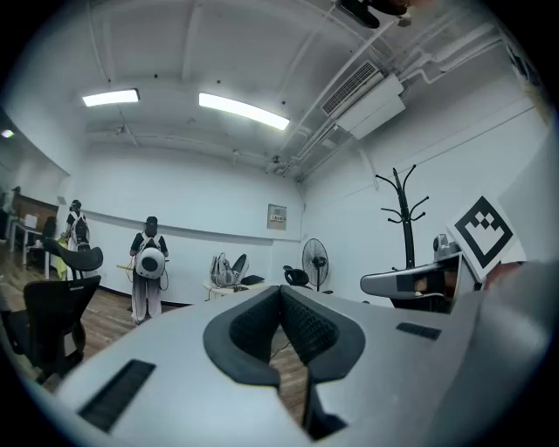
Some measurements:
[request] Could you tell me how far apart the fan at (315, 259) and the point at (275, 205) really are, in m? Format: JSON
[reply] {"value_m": 1.63}
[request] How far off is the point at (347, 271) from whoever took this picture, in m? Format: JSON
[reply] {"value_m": 2.04}
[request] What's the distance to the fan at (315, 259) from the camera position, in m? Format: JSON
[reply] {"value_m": 2.30}
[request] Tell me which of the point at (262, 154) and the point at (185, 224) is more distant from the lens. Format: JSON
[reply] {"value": "point at (262, 154)"}
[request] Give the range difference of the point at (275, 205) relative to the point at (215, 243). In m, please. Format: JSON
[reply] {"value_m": 0.71}
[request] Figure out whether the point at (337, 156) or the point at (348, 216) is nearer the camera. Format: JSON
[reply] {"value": "point at (348, 216)"}
